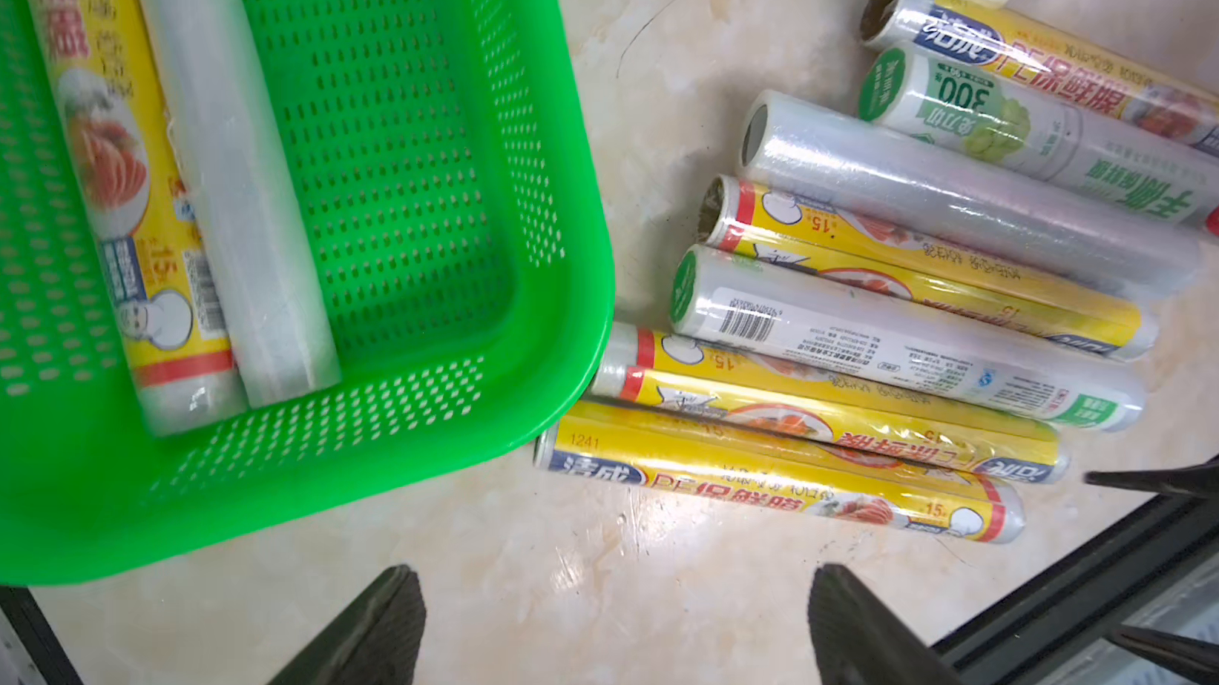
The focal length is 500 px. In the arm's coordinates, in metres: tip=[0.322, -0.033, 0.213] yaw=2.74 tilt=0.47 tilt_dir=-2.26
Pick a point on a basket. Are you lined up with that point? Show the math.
Basket: pixel (585, 257)
Where the gripper would land: (564, 413)
Offset right in the image ~ 0.007 m
Offset up in the image ~ 0.070 m
Image right, in the arm's axes = (cos(yaw), sin(yaw)) = (cos(2.74), sin(2.74)) = (-0.920, 0.391)
Image up, in the arm's axes = (-sin(yaw), cos(yaw)) = (-0.391, -0.920)
Move = offset right * image right + offset up * image up = 0.007 * (-0.920, 0.391) + 0.070 * (-0.391, -0.920) = (-0.034, -0.062) m
New position = tip + move = (0.322, -0.033) + (-0.034, -0.062) = (0.288, -0.095) m
Length of the move = sqrt((-0.034)**2 + (-0.062)**2) = 0.071 m
Lined up (within 0.02 m)? 0.071 >= 0.02, so no
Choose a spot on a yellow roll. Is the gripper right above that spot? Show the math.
Yellow roll: pixel (99, 142)
Where the gripper would land: (564, 413)
Offset right in the image ~ -0.194 m
Offset up in the image ~ 0.117 m
Image right, in the arm's axes = (cos(yaw), sin(yaw)) = (cos(2.74), sin(2.74)) = (-0.920, 0.391)
Image up, in the arm's axes = (-sin(yaw), cos(yaw)) = (-0.391, -0.920)
Move = offset right * image right + offset up * image up = -0.194 * (-0.920, 0.391) + 0.117 * (-0.391, -0.920) = (0.133, -0.183) m
New position = tip + move = (0.322, -0.033) + (0.133, -0.183) = (0.455, -0.216) m
Length of the move = sqrt(0.133**2 + (-0.183)**2) = 0.226 m
Lined up (within 0.02 m)? 0.226 >= 0.02, so no
